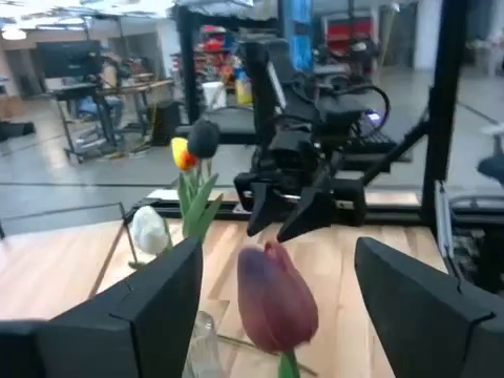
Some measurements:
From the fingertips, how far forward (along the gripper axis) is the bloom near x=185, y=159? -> ~12.8 inches
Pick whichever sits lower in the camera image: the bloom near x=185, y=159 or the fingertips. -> the fingertips
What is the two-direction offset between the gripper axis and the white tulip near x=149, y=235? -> left 4.0 inches, down 3.4 inches
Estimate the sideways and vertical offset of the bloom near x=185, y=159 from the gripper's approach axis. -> left 3.7 inches, down 2.1 inches
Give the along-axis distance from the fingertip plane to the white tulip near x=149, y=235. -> ~7.0 inches
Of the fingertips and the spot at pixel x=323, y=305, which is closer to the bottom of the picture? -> the spot at pixel x=323, y=305
